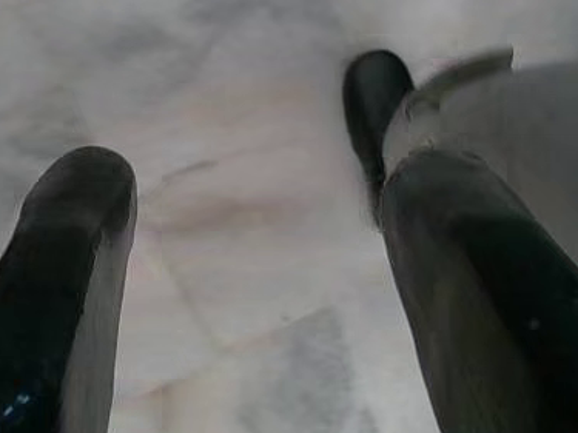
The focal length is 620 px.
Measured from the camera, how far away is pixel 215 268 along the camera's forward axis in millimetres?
668

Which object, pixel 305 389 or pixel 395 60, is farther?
pixel 305 389

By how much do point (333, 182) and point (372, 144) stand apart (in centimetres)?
5.9

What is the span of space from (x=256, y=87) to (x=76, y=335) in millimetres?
563

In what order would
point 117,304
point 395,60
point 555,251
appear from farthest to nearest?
point 395,60 → point 117,304 → point 555,251

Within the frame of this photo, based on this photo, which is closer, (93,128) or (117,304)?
(117,304)

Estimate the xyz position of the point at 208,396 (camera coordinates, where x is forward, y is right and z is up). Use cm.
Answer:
(71.5, -9.1, -20.4)

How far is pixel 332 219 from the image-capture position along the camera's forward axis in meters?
0.646

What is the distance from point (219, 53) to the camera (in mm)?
596

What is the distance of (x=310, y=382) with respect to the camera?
0.700m

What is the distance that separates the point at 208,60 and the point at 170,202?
0.506ft

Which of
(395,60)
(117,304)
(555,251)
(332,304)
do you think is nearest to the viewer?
(555,251)

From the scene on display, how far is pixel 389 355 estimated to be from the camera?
68.6 cm

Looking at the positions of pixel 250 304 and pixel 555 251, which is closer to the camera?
pixel 555 251

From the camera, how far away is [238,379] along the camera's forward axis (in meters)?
0.706

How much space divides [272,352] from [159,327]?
0.127 meters

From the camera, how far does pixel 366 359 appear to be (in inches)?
27.11

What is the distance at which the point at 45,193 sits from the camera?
83 mm

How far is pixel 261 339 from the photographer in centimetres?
69.2

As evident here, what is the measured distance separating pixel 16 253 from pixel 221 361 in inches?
25.74

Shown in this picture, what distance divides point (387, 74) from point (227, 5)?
0.166m

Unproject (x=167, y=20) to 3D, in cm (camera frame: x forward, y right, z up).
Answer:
(58.5, -11.8, 19.1)

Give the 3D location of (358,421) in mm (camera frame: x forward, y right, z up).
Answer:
(712, 74, -223)
